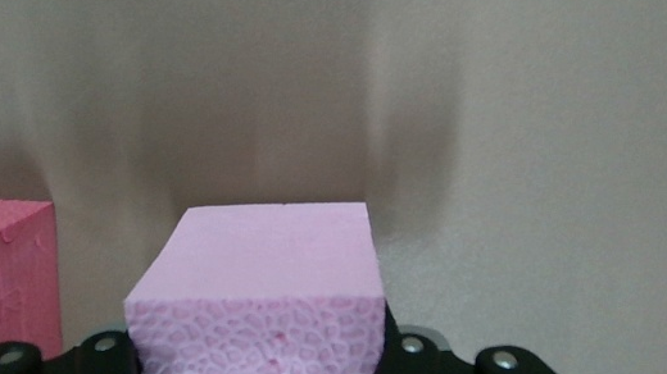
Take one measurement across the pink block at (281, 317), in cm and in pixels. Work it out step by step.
Actual span ≈ 5.9 cm
Edge pixels: (126, 317), (384, 317)
Span in pixels = 384 − 126 = 258 px
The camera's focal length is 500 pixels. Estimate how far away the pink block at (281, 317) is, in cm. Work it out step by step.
Distance from the camera = focal length × actual span / span in pixels = 500 × 5.9 / 258 = 11.4 cm
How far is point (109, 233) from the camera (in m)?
0.178
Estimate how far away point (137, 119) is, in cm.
17.1
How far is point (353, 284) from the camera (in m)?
0.116
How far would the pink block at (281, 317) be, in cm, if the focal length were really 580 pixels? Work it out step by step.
Distance from the camera = focal length × actual span / span in pixels = 580 × 5.9 / 258 = 13.3 cm
